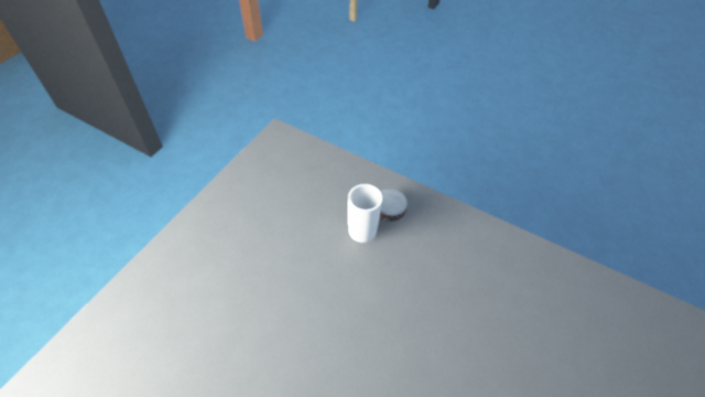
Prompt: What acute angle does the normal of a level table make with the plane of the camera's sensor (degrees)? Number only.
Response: 53

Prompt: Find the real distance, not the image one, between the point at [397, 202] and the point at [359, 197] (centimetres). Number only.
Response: 11.7

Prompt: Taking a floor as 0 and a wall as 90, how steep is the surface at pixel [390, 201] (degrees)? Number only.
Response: 0

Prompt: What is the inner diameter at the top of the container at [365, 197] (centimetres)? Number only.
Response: 7.0

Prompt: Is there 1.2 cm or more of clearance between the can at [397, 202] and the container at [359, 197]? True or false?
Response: true

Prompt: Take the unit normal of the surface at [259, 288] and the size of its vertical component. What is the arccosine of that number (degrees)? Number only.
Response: 0

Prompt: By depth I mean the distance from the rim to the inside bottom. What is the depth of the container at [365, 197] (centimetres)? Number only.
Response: 13.4

